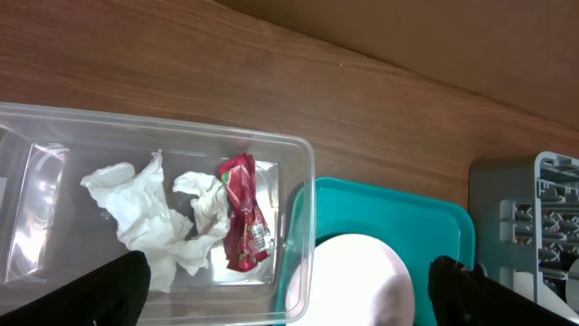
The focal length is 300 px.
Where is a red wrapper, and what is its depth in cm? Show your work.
Pixel: (248, 239)
Opposite edges: (238, 156), (250, 269)
Apparent span = √((250 − 238)² + (269 − 156)²) = 114 px
Physical span ≈ 13.2 cm
Distance = focal length × physical span ÷ apparent span = 300 × 13.2 ÷ 114 = 34.7 cm
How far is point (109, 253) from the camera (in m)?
0.337
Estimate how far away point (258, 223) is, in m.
0.359
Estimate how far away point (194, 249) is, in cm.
32.2
